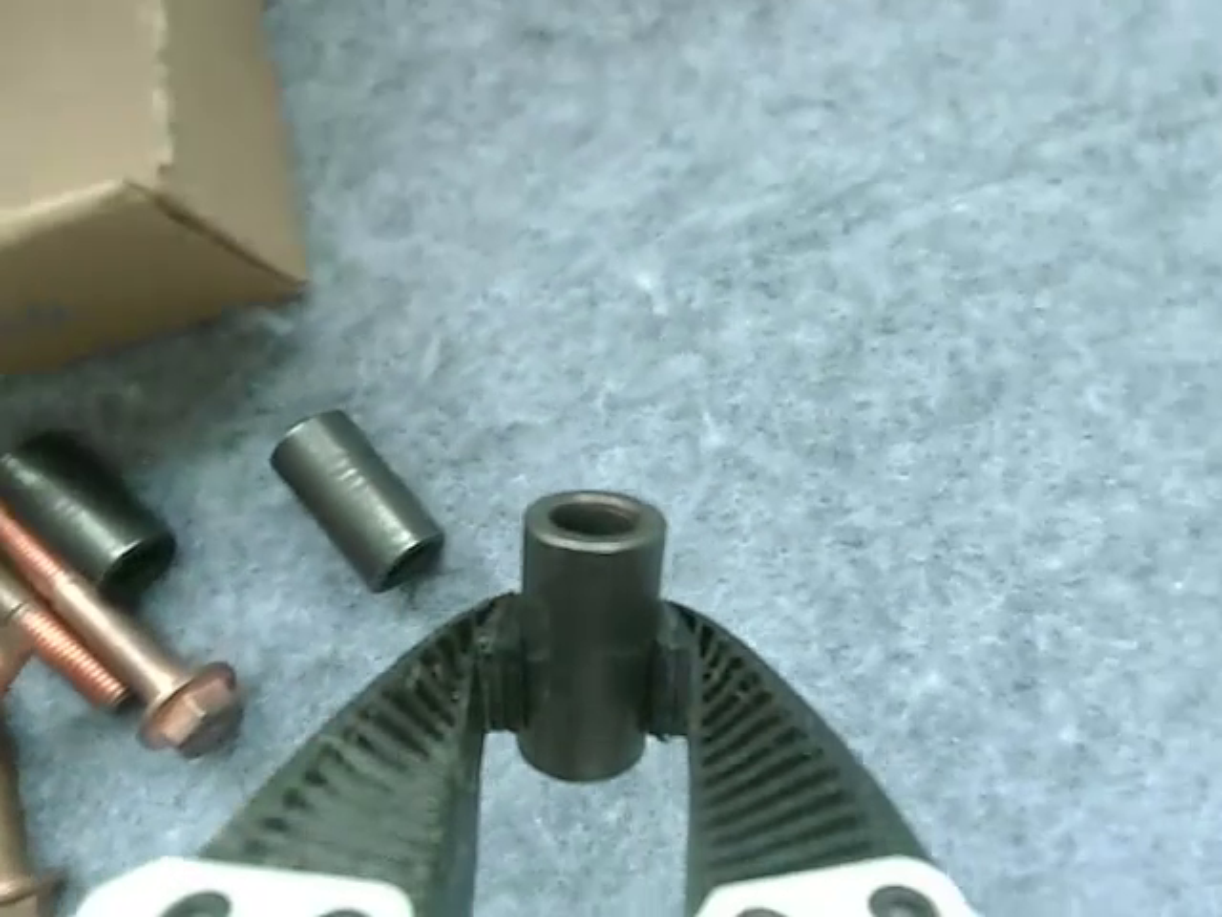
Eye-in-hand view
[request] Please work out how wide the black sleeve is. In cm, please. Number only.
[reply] 1.7
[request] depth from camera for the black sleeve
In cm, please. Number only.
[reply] 10.3
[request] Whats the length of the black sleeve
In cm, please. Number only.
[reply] 3.9
